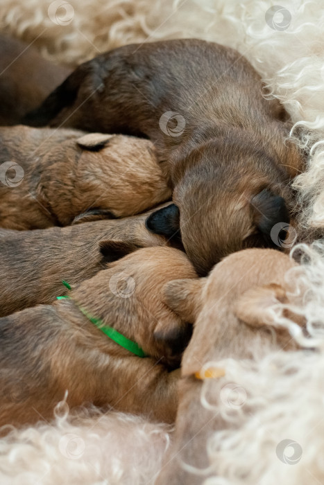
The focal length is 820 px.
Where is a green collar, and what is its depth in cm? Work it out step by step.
Position in the image: (109, 330)
Opposite edges: (62, 282), (146, 356)
Apparent size = sqrt((146 - 62)**2 + (356 - 282)**2) = 112 px
Actual size ~ 5.8 cm
Depth = focal length * actual size / apparent size = 820 * 5.8 / 112 = 42.5 cm
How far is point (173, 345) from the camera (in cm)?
41.1
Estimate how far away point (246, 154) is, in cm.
44.4
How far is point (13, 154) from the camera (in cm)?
52.4
